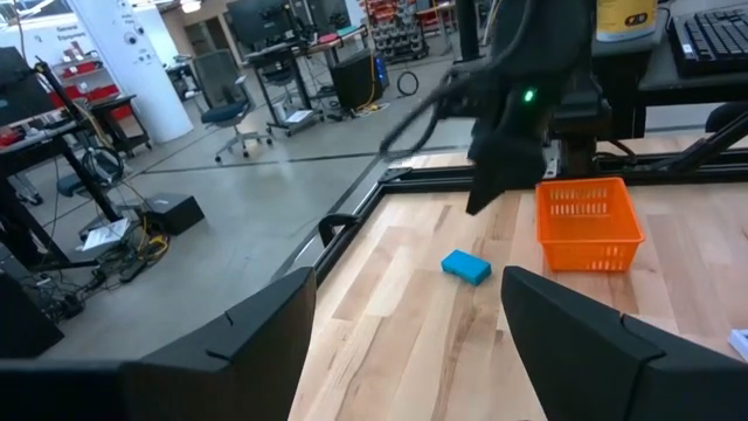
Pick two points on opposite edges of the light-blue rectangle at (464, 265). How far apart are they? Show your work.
Real span ≈ 6.7 cm
Edges: (445, 256), (487, 276)
Apparent span = √((487 - 445)² + (276 - 256)²) = 47 px
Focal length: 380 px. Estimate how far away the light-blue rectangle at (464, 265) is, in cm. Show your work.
Distance = focal length · real span / apparent span = 380 · 6.7 / 47 = 54.2 cm
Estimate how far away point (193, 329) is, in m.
2.058
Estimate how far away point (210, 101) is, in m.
4.431
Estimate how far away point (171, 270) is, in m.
2.686
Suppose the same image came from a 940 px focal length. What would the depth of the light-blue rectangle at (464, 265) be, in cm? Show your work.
Distance = focal length · real span / apparent span = 940 · 6.7 / 47 = 134.0 cm
